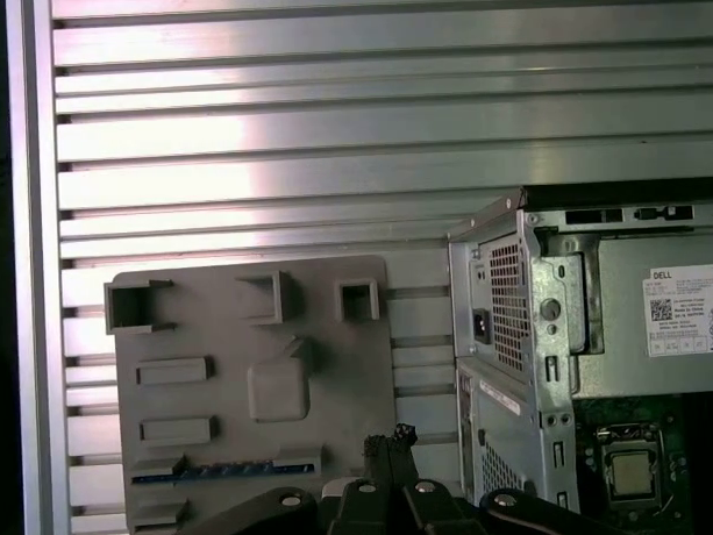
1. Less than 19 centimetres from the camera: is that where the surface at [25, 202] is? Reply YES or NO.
NO
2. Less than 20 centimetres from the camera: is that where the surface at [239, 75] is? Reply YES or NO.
NO
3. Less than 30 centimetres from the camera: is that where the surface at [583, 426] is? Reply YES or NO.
NO
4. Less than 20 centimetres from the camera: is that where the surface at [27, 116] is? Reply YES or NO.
NO
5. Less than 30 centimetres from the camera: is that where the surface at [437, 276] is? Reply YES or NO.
NO
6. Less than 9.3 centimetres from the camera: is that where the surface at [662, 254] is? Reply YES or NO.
NO
